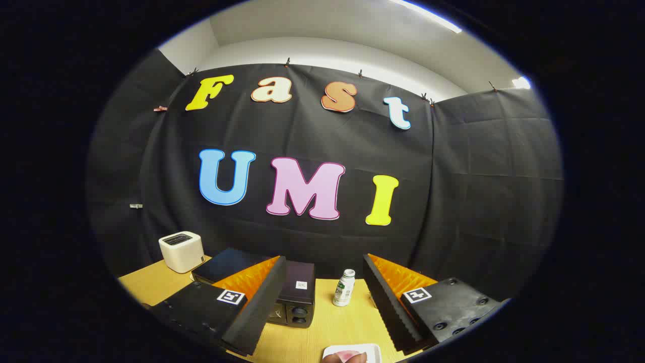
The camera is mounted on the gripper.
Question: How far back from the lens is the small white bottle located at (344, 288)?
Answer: roughly 43.9 cm

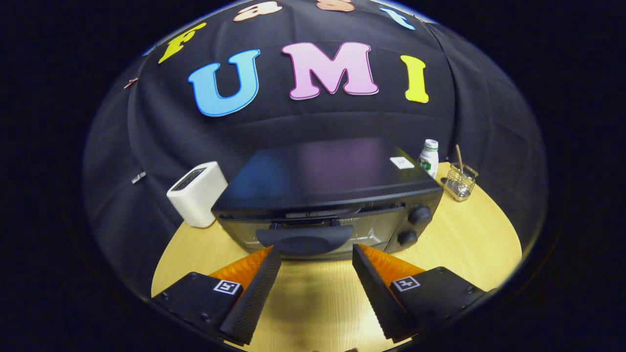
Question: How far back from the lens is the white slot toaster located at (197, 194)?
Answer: roughly 37.7 cm

